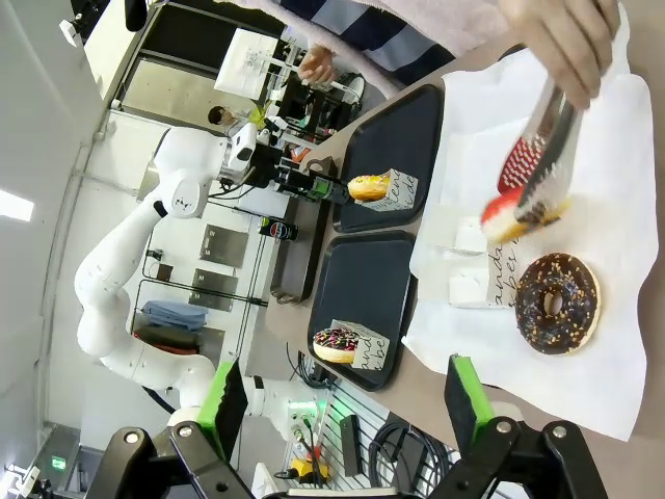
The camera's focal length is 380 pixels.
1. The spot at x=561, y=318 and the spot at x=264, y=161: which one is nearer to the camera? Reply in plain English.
That's the spot at x=561, y=318.
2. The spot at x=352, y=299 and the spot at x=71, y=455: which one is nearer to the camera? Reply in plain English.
That's the spot at x=352, y=299.
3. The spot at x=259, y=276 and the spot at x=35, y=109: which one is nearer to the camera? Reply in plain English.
That's the spot at x=35, y=109.
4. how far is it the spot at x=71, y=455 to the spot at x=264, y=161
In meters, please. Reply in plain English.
The distance is about 4.54 meters.
